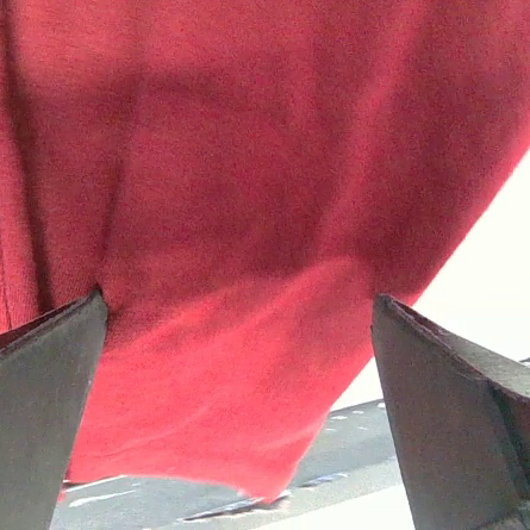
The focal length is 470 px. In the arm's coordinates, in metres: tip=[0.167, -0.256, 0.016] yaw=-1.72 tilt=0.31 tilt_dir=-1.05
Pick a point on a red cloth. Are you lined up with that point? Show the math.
Red cloth: at (249, 145)
Spot straight below the gripper: (235, 302)
Gap right in the image: about 0.006 m
Gap up in the image: about 0.053 m
Image right, in the arm's axes = (cos(yaw), sin(yaw)) = (cos(-1.72), sin(-1.72)) = (-0.149, -0.989)
Image up, in the arm's axes = (-sin(yaw), cos(yaw)) = (0.989, -0.149)
Move = gap right * image right + gap up * image up = 0.006 * (-0.149, -0.989) + 0.053 * (0.989, -0.149) = (0.052, -0.014) m
Goal = tip + move = (0.167, -0.256) + (0.052, -0.014) = (0.219, -0.270) m
Distance to move = sqrt(0.052^2 + (-0.014)^2) = 0.054 m
Lined up (within 0.02 m)? 0.054 >= 0.02, so no
